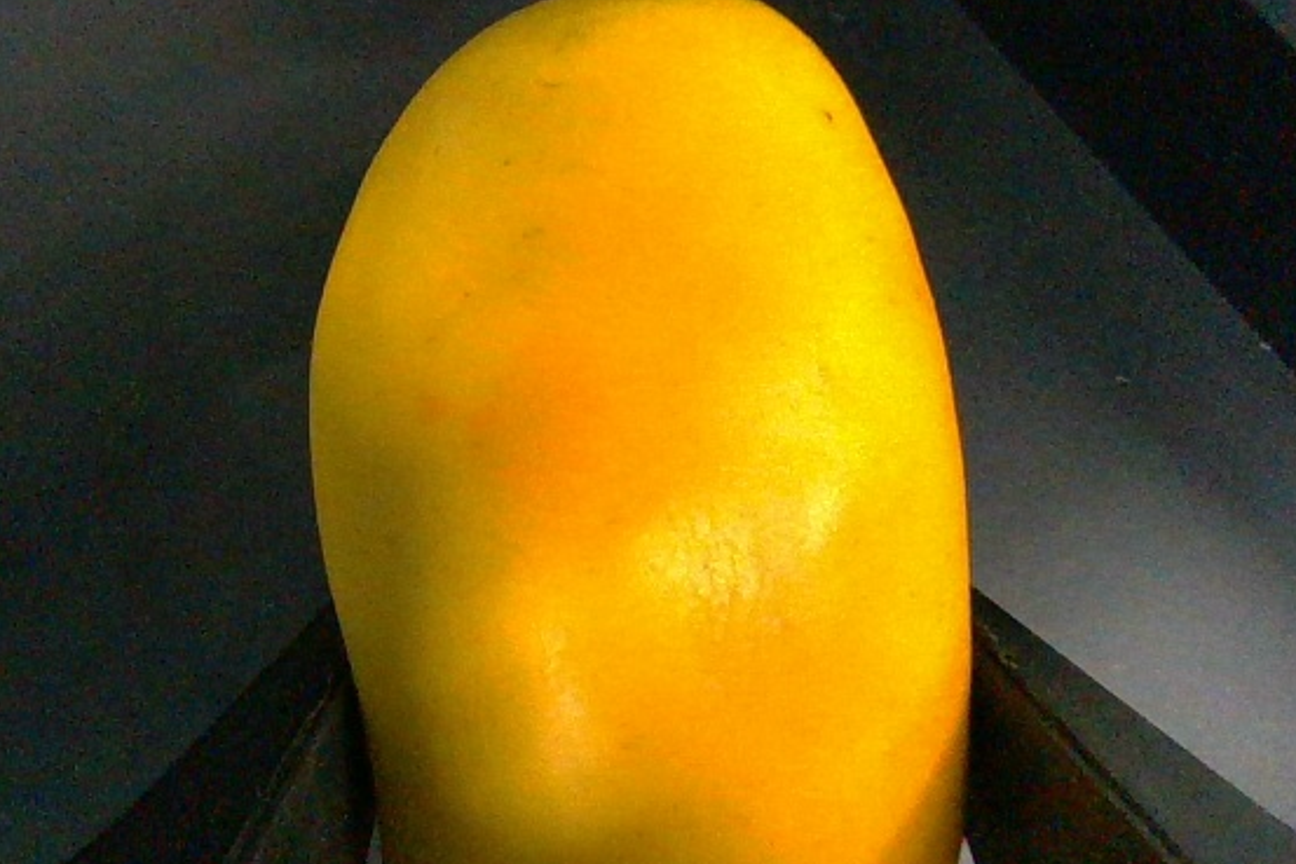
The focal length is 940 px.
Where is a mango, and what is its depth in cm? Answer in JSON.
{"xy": [640, 490], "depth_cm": 6.7}
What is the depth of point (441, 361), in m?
0.070
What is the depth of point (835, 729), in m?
0.069
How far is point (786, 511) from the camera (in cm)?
6.8
